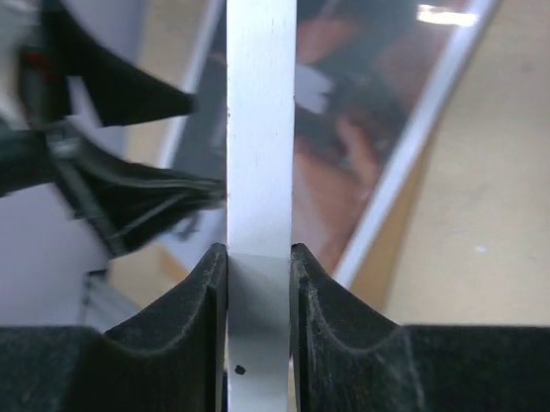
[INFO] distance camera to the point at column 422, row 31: 0.348 m.
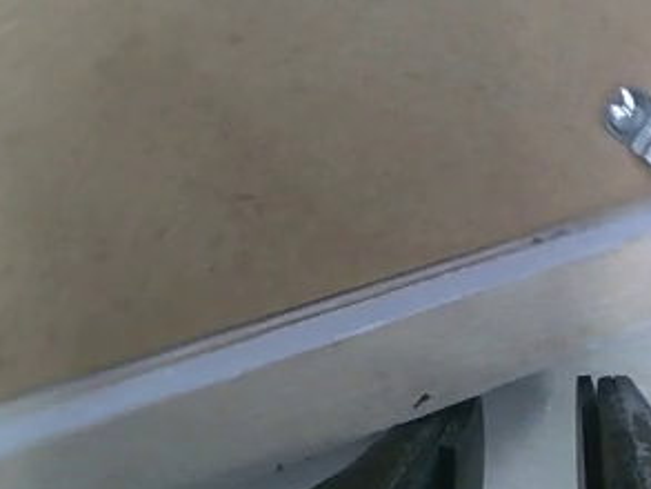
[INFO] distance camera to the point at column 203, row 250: 0.139 m.
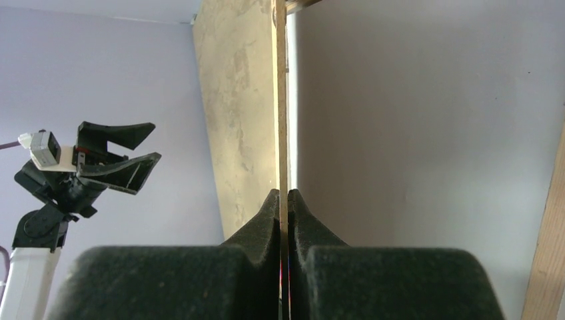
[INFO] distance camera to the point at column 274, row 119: 0.464 m.
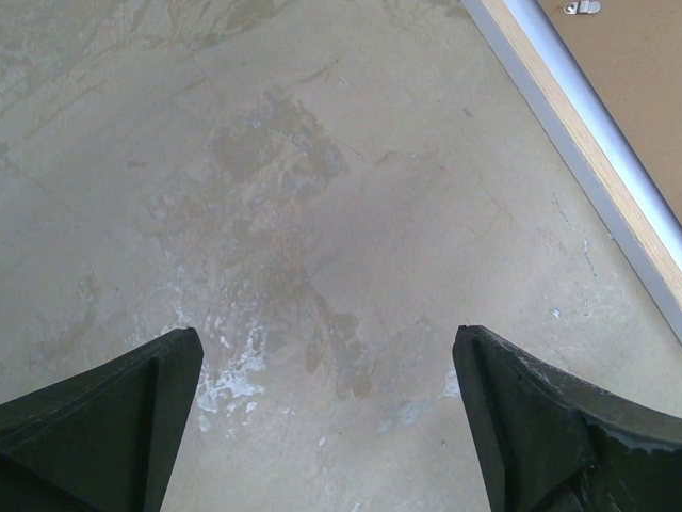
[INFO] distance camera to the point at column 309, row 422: 0.303 m.
